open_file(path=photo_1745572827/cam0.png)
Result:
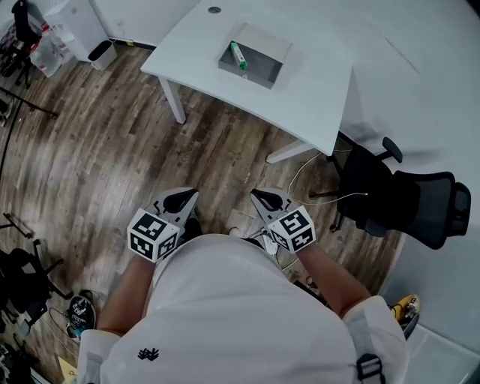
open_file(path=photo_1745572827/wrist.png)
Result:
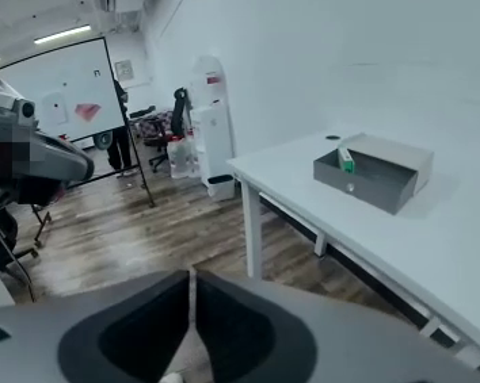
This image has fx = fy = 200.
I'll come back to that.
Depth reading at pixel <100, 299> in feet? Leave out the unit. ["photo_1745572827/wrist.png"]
0.2

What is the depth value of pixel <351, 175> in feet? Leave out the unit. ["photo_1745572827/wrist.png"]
1.5

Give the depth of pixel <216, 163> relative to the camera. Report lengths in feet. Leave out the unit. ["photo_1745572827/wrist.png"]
6.3

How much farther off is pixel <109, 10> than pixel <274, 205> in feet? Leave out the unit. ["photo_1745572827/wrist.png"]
1.8

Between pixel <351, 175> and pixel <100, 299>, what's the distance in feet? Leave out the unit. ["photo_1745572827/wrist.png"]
1.7

